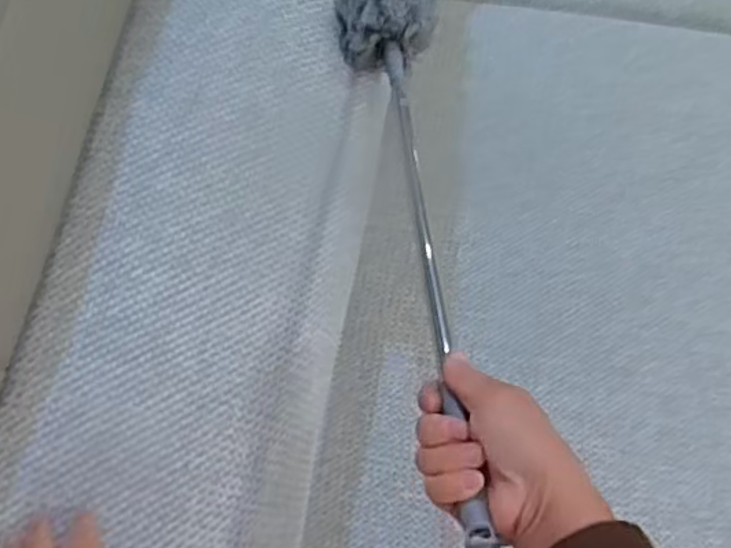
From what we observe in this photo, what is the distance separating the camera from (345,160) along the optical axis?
71.7cm

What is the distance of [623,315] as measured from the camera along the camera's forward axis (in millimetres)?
842

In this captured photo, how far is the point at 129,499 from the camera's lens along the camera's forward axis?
0.554 meters

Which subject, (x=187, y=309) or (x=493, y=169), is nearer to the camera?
(x=187, y=309)

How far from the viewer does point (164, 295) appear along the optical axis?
59.3 centimetres

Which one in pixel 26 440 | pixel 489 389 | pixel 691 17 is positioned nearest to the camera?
pixel 489 389

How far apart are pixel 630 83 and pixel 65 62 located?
27.19 inches

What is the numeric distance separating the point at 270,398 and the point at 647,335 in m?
0.430

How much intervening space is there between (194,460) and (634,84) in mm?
707

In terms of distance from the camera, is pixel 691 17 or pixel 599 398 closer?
pixel 599 398

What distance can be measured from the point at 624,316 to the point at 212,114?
0.487m

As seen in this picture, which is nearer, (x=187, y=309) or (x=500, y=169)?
(x=187, y=309)

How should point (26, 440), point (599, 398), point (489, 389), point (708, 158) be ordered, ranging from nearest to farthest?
point (489, 389) < point (26, 440) < point (599, 398) < point (708, 158)

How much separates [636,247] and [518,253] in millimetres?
132

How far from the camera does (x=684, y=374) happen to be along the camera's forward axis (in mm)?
823

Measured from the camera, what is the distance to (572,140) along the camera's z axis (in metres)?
0.931

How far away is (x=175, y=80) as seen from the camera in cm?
63.6

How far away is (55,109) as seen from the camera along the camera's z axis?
54.4 centimetres

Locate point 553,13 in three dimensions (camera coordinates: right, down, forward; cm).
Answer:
(25.1, -34.8, 102.4)

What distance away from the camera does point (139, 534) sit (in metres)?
0.552

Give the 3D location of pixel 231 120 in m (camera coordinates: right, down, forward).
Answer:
(-0.109, -0.127, 0.642)

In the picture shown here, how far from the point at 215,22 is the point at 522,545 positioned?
1.556 feet

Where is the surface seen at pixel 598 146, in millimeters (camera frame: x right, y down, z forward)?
(281, -154, 926)
